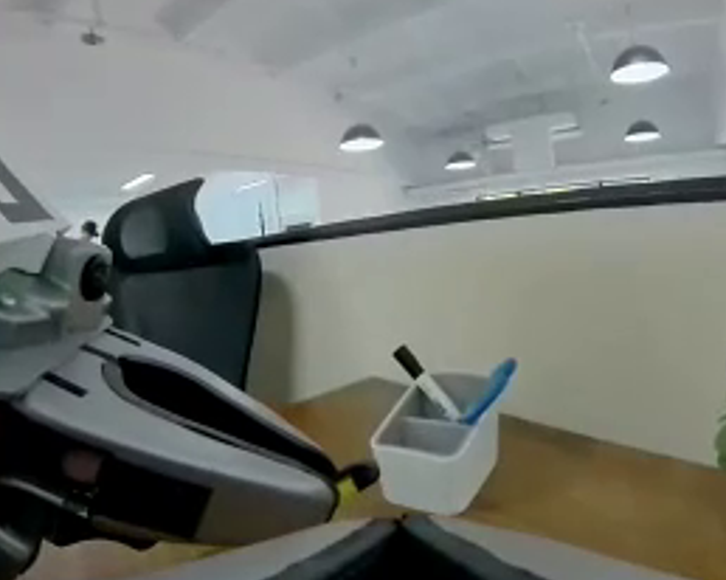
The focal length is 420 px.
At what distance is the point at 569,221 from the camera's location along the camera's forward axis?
52.6 cm

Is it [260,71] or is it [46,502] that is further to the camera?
[260,71]

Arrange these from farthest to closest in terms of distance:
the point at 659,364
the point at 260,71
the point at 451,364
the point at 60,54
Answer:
the point at 260,71
the point at 60,54
the point at 451,364
the point at 659,364

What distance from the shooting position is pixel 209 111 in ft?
16.35

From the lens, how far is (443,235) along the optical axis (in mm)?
641

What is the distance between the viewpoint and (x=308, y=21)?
13.933ft

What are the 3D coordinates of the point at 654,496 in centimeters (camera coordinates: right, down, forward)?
(24.7, 17.8, 29.1)

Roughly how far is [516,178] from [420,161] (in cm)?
147.9

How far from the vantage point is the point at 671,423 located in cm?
45.1

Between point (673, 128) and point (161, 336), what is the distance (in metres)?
6.25

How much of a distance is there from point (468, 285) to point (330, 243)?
28.2 centimetres

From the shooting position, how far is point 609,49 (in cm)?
424.0

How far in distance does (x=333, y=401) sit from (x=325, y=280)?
235 millimetres

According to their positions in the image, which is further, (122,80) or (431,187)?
(431,187)

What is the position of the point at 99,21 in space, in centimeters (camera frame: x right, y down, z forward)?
(-255.6, -255.7, 341.1)

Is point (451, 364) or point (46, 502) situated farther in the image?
point (451, 364)

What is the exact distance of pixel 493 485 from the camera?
1.213ft

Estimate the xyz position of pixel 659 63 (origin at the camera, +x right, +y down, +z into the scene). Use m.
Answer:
(2.451, -1.953, 2.847)

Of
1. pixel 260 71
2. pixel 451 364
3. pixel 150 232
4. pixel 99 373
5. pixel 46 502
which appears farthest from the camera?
pixel 260 71

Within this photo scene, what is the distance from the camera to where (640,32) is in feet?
12.48

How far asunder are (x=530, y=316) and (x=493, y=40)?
198.47 inches

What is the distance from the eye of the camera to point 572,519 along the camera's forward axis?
11.61 inches

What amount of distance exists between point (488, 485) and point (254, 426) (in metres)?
0.30
